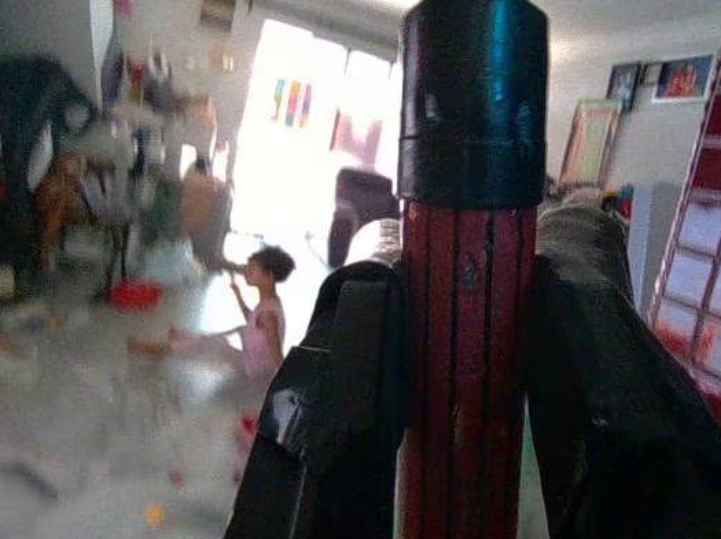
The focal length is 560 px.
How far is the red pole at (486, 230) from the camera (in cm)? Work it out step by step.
Physical span ≈ 1.9 cm
Endpoints: (404, 228), (533, 232)
Span in pixels = √((533 − 404)² + (232 − 228)²) = 129 px
Depth = focal length × physical span ÷ span in pixels = 560 × 1.9 ÷ 129 = 8.2 cm
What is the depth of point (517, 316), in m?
0.083
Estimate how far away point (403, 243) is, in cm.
8.6
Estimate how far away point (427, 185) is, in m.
0.080
